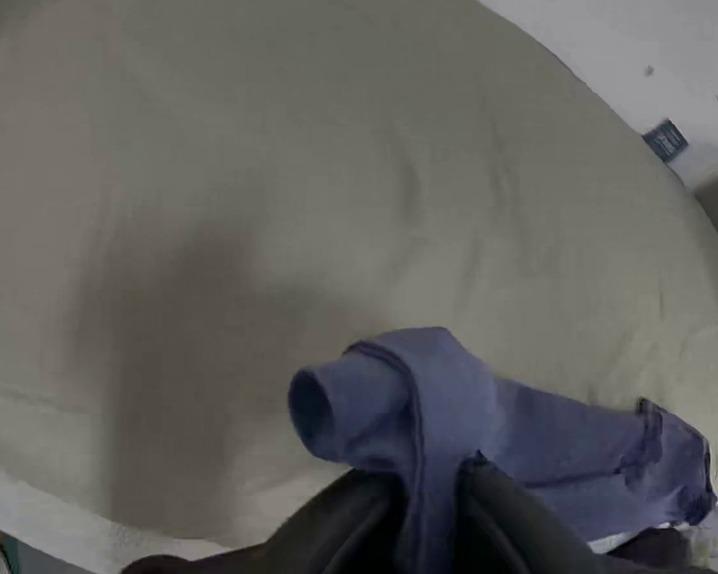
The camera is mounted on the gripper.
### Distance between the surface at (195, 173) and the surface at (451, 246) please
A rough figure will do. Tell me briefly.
roughly 23 cm

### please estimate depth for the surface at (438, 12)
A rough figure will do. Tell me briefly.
64 cm.

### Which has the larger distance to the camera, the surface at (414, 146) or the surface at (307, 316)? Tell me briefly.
The more distant is the surface at (414, 146).

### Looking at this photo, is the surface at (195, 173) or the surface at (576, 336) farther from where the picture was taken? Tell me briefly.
The surface at (576, 336) is further away.

